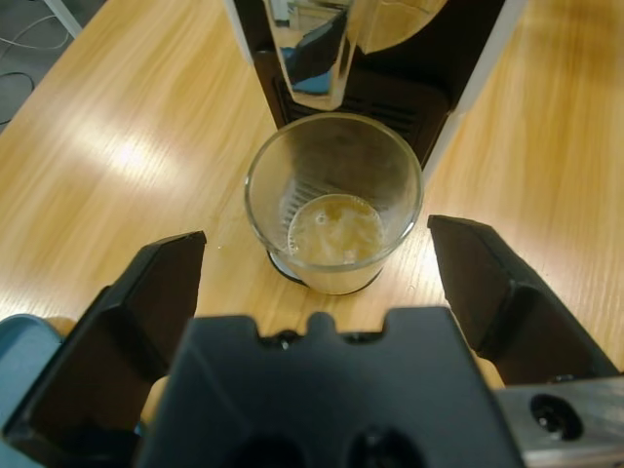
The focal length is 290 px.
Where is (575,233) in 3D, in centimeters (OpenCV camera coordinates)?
(19.0, -1.4, 21.2)

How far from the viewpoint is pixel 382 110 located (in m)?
0.127

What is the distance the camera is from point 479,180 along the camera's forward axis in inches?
9.07

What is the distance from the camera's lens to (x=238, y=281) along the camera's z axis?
221mm

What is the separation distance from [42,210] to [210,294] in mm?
182

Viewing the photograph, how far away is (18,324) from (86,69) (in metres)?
0.266

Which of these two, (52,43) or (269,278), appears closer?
(269,278)

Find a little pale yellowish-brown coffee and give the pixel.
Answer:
(335, 227)

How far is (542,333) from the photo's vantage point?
0.232ft

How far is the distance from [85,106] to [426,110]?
0.337 m

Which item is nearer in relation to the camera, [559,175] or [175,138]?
[559,175]

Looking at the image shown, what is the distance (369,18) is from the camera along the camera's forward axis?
3.22 inches

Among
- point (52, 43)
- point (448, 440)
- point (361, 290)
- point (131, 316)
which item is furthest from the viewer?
point (52, 43)

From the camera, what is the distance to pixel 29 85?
54.66 inches

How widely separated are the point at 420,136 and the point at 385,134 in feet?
0.074

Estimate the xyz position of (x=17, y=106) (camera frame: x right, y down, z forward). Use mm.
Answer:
(-1475, -715, 1349)

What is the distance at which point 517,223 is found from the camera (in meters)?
0.218

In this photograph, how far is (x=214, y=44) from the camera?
297 mm
